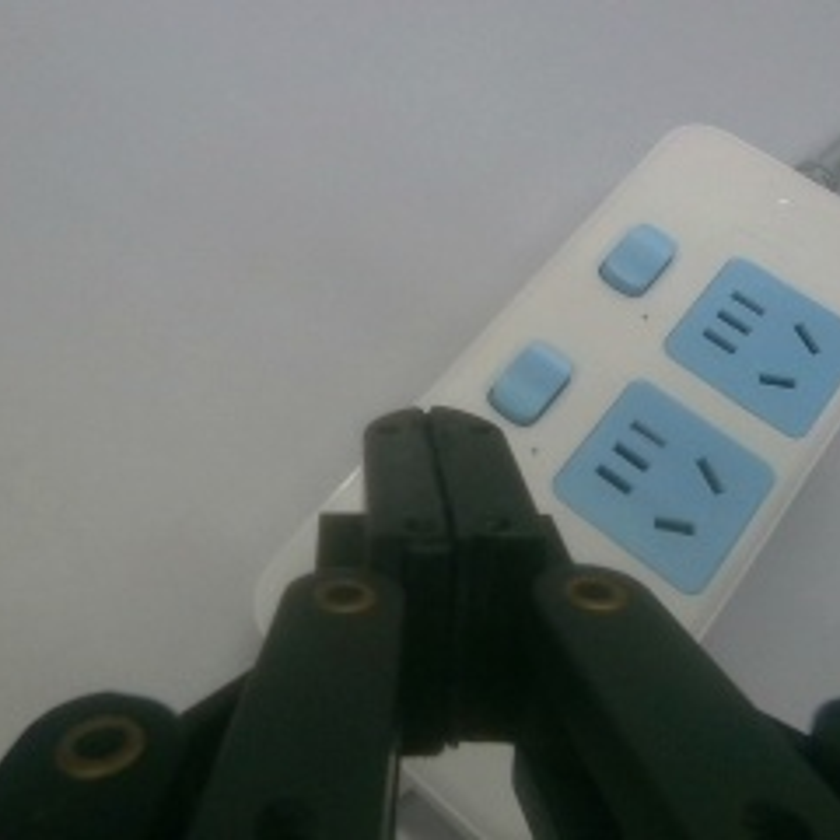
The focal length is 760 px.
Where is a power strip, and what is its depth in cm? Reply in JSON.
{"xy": [600, 421], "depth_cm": 15.7}
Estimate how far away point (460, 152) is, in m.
0.225
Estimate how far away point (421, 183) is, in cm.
22.0
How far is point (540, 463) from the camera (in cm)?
15.3
